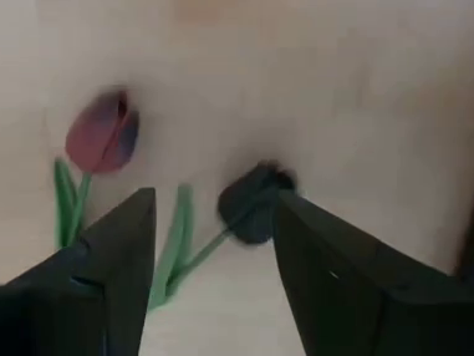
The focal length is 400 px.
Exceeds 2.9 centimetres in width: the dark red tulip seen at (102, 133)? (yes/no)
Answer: yes
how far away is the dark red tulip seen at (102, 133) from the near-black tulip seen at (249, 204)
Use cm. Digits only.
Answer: 8.3
